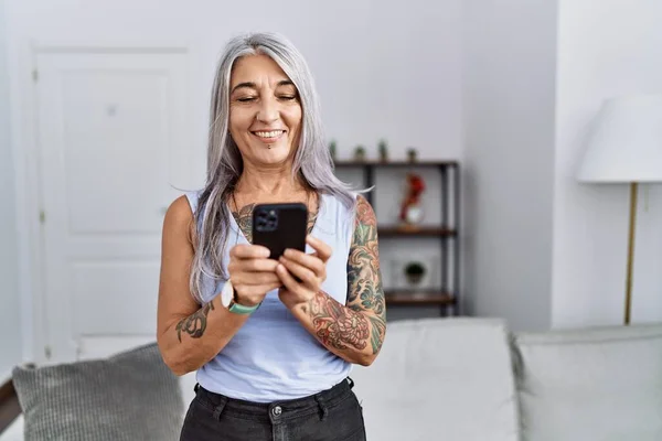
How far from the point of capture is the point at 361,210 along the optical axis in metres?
1.11

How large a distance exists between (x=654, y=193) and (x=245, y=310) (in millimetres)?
2054

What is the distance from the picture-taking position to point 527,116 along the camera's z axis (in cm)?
287

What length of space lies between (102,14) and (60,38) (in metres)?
0.30

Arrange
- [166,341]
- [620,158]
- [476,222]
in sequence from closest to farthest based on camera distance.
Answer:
[166,341] → [620,158] → [476,222]

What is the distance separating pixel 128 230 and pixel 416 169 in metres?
1.88

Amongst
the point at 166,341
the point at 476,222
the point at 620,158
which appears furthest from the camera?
the point at 476,222

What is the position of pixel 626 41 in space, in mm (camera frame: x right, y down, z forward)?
(1073, -652, 2426)

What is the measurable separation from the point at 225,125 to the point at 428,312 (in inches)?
136

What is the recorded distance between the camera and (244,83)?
1014 mm

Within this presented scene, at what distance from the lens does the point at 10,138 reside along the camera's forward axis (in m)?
4.19

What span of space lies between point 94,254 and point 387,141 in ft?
6.61

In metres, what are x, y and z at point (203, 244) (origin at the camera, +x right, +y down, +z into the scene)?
(-0.19, 0.04, 1.01)

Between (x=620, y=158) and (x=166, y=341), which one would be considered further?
(x=620, y=158)

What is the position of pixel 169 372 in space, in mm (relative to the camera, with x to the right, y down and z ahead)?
(-431, 404, 1777)

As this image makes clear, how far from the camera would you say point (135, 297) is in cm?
430

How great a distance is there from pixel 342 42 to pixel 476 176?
1.19 meters

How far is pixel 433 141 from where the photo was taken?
423cm

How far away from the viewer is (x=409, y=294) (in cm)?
405

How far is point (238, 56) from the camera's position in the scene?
102 cm

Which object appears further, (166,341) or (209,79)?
(209,79)

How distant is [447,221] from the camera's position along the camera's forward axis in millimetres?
4250

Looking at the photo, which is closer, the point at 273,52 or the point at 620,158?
the point at 273,52
